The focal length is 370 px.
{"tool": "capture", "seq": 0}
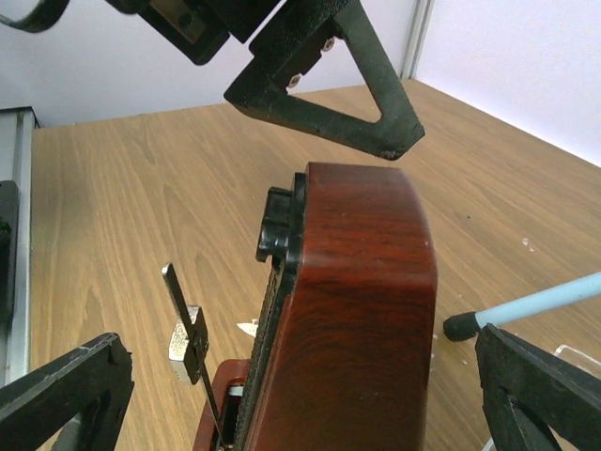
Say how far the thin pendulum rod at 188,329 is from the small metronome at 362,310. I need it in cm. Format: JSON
{"answer_cm": 4.5}
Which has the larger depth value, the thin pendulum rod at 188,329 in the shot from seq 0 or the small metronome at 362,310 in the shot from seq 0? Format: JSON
{"answer": "thin pendulum rod"}
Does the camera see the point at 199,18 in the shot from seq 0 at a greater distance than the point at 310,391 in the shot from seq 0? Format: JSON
{"answer": true}
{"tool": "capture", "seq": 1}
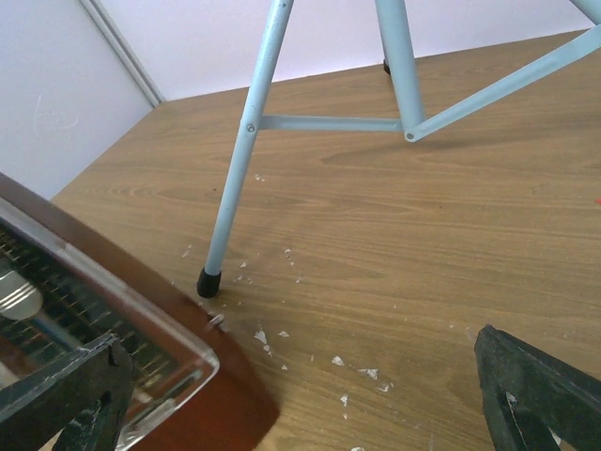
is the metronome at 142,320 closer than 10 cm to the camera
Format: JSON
{"answer": false}
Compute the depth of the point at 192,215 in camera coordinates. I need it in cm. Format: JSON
{"answer_cm": 44.3}
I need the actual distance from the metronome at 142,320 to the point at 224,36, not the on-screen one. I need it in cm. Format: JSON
{"answer_cm": 63.4}
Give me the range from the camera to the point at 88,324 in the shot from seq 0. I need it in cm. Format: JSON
{"answer_cm": 27.2}
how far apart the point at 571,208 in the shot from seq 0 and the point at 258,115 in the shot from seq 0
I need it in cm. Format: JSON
{"answer_cm": 44.8}
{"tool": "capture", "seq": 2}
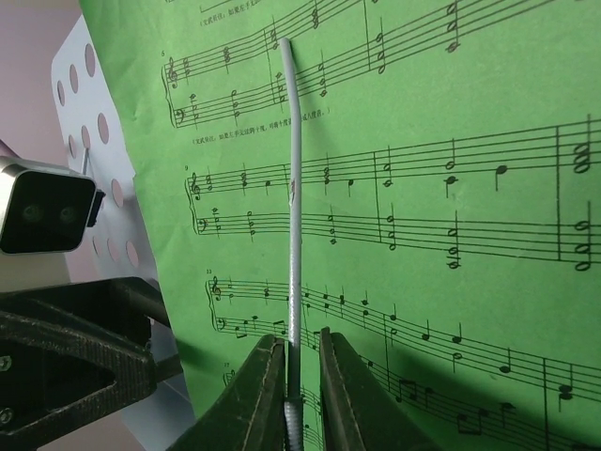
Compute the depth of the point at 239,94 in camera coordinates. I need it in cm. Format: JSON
{"answer_cm": 12.0}
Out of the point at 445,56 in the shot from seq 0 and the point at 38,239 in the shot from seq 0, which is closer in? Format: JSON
{"answer": "point at 38,239 in the shot from seq 0"}
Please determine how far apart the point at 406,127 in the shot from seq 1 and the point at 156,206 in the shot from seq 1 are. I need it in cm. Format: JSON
{"answer_cm": 34.5}
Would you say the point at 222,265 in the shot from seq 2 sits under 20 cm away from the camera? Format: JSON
{"answer": true}
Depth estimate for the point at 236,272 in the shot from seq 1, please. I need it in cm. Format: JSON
{"answer_cm": 34.3}
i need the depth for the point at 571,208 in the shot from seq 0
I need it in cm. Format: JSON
{"answer_cm": 43.8}
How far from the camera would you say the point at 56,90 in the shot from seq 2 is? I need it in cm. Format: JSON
{"answer_cm": 29.5}
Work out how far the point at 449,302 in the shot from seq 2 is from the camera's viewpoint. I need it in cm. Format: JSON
{"answer_cm": 8.4}
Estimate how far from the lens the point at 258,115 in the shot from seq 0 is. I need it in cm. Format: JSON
{"answer_cm": 14.9}
